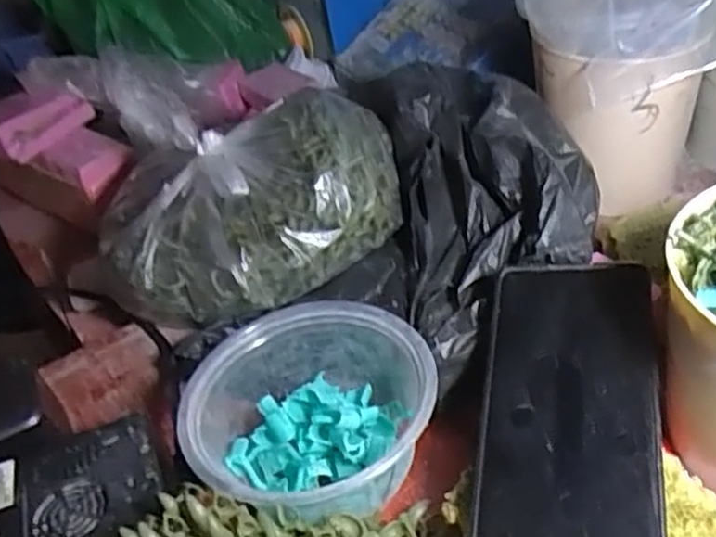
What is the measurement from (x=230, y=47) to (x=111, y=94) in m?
0.162

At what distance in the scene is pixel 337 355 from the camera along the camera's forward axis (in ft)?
1.289

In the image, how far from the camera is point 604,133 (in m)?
0.442

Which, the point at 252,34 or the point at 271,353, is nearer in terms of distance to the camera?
the point at 271,353

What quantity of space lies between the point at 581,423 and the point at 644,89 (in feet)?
0.727

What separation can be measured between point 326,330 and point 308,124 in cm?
13.0

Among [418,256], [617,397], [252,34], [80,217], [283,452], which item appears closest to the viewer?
[617,397]

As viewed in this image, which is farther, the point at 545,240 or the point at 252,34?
the point at 252,34

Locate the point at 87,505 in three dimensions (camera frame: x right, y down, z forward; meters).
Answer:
(-0.116, 0.104, 0.329)

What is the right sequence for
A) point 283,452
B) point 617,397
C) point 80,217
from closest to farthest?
point 617,397, point 283,452, point 80,217

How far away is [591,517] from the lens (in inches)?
10.54

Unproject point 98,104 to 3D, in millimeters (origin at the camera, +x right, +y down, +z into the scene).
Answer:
(-205, -131, 623)

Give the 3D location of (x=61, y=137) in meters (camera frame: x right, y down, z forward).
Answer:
(-0.231, -0.102, 0.616)

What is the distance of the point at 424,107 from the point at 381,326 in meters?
0.163

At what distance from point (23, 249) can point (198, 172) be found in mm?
248

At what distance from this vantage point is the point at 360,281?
43.9 centimetres

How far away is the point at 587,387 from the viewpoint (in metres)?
0.307

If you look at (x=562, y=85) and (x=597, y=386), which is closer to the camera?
(x=597, y=386)

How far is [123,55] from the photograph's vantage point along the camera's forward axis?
62.0 centimetres

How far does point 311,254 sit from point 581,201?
0.531 feet

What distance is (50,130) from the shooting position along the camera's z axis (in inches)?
24.16

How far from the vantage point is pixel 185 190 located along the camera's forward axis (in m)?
0.458

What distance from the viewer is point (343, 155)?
0.426 m
